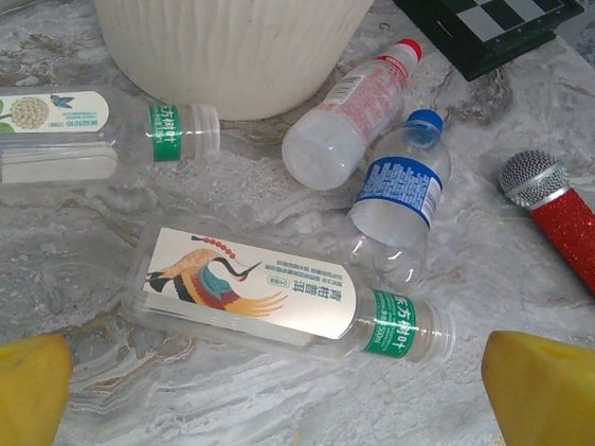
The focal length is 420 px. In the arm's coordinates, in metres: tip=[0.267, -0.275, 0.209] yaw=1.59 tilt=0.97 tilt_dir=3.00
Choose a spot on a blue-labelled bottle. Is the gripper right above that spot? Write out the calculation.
Blue-labelled bottle: pixel (392, 215)
Going straight down, the gripper lands at: (204, 401)
Offset right in the image ~ 0.114 m
Offset up in the image ~ 0.115 m
Image right, in the arm's axes = (cos(yaw), sin(yaw)) = (cos(1.59), sin(1.59)) = (-0.019, 1.000)
Image up, in the arm's axes = (-sin(yaw), cos(yaw)) = (-1.000, -0.019)
Move = offset right * image right + offset up * image up = 0.114 * (-0.019, 1.000) + 0.115 * (-1.000, -0.019) = (-0.117, 0.112) m
Goal = tip + move = (0.267, -0.275) + (-0.117, 0.112) = (0.150, -0.163) m
Length of the move = sqrt((-0.117)**2 + 0.112**2) = 0.162 m
Lined up (within 0.02 m)? 0.162 >= 0.02, so no
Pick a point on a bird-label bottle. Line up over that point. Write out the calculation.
Bird-label bottle: pixel (15, 136)
Going straight down, the gripper lands at: (204, 401)
Offset right in the image ~ -0.127 m
Offset up in the image ~ 0.135 m
Image right, in the arm's axes = (cos(yaw), sin(yaw)) = (cos(1.59), sin(1.59)) = (-0.019, 1.000)
Image up, in the arm's axes = (-sin(yaw), cos(yaw)) = (-1.000, -0.019)
Move = offset right * image right + offset up * image up = -0.127 * (-0.019, 1.000) + 0.135 * (-1.000, -0.019) = (-0.133, -0.130) m
Goal = tip + move = (0.267, -0.275) + (-0.133, -0.130) = (0.134, -0.405) m
Length of the move = sqrt((-0.133)**2 + (-0.130)**2) = 0.186 m
Lined up before moving (within 0.02 m)? 0.186 >= 0.02, so no
